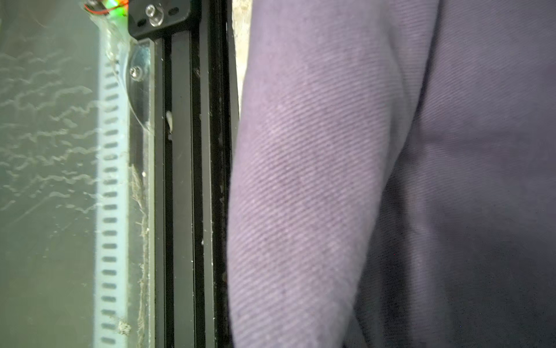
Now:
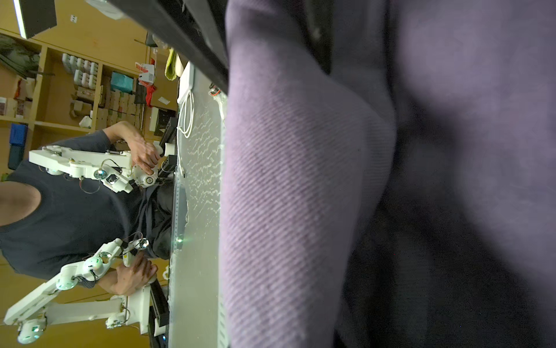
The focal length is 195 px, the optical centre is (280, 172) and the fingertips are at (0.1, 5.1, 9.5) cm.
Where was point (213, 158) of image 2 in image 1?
[74, 121]
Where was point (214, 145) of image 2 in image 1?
[77, 99]
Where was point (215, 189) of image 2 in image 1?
[80, 174]
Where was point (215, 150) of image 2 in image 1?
[80, 108]
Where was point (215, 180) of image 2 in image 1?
[80, 158]
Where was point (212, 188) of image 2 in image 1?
[73, 171]
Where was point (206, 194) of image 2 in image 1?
[49, 181]
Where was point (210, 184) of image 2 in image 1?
[64, 165]
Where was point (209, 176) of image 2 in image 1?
[62, 150]
